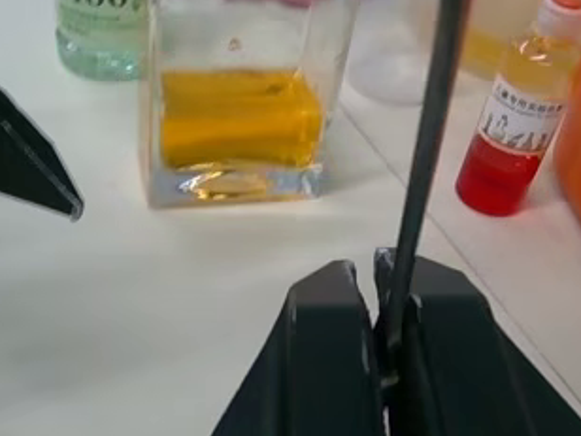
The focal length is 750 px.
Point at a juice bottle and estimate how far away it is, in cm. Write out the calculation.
Location: (525, 108)
Opposite edges: (499, 64), (568, 89)
Apparent span = √((568 - 499)² + (89 - 64)²) = 73 px
Actual span ≈ 3.6 cm
Depth = focal length × actual span / apparent span = 750 × 3.6 / 73 = 37.0 cm
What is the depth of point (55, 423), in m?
0.272
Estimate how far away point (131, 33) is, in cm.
42.5
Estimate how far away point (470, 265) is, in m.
0.381
